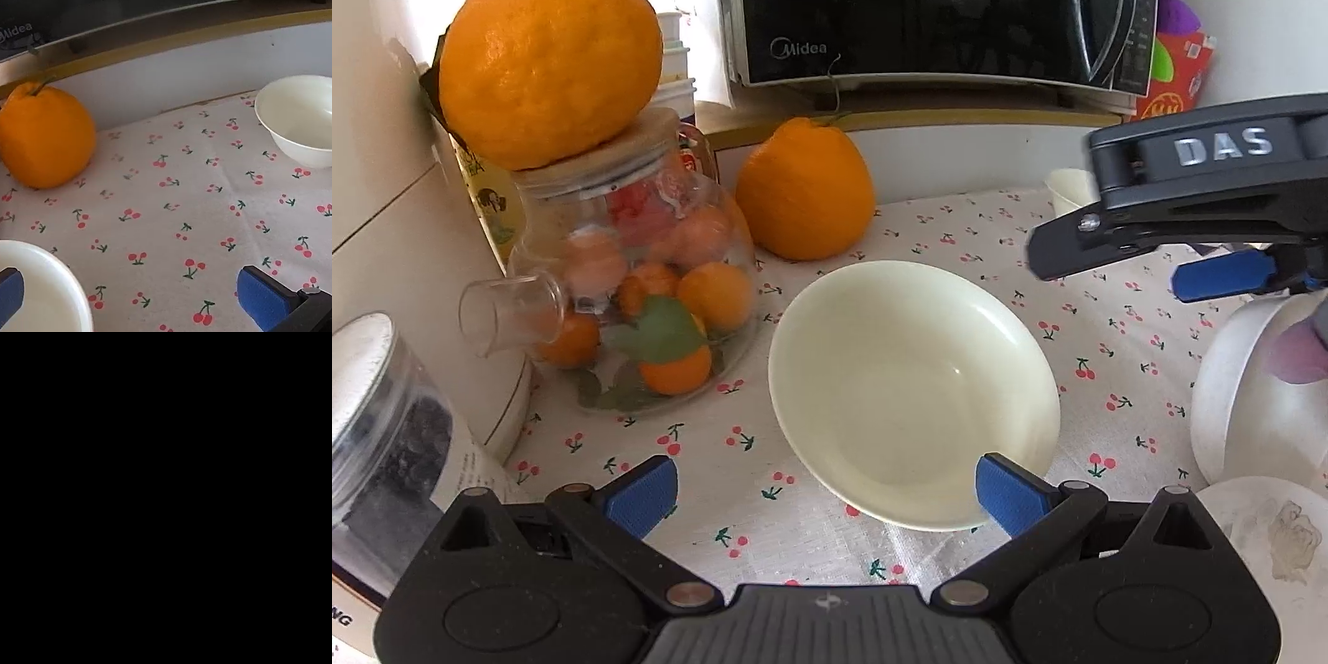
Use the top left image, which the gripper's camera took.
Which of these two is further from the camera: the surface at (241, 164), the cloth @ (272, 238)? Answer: surface at (241, 164)
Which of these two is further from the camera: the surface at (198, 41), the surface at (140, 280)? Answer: surface at (198, 41)
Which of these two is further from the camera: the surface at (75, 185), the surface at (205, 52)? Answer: surface at (205, 52)
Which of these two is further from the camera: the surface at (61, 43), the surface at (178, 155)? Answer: surface at (61, 43)
